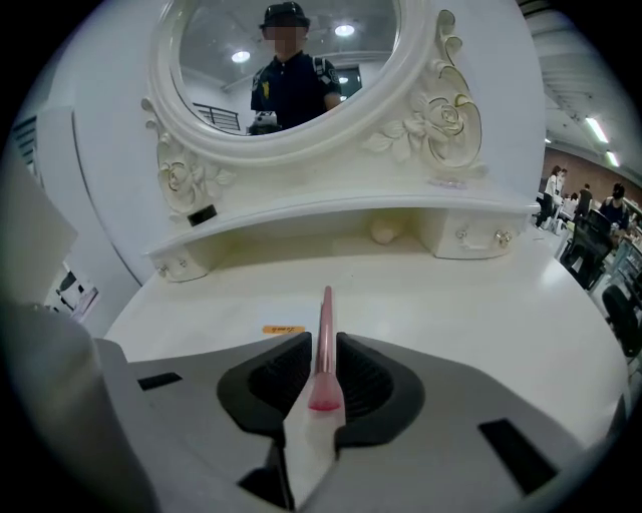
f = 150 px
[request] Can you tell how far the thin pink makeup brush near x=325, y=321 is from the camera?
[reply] roughly 13.5 centimeters
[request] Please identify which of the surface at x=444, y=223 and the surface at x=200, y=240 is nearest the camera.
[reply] the surface at x=444, y=223
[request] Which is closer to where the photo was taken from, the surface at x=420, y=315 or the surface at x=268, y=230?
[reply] the surface at x=420, y=315
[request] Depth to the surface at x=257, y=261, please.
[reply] roughly 25.4 centimeters
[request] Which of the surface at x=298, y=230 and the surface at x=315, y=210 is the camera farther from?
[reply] the surface at x=298, y=230
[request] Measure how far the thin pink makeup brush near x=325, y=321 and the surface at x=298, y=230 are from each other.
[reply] roughly 19.9 centimeters
